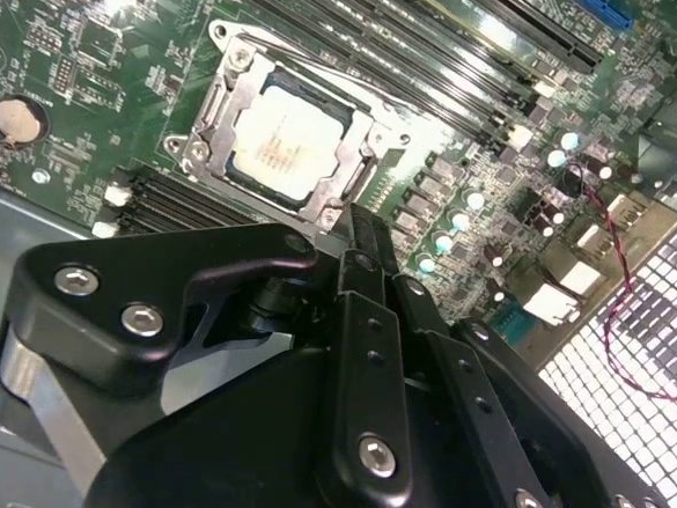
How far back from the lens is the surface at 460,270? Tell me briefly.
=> About 254 mm from the camera.
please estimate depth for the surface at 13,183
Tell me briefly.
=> About 227 mm from the camera.
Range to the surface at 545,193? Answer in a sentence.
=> It's 235 mm away.
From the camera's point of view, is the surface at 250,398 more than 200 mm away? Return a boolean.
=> false
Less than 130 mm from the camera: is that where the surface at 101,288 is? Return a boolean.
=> true
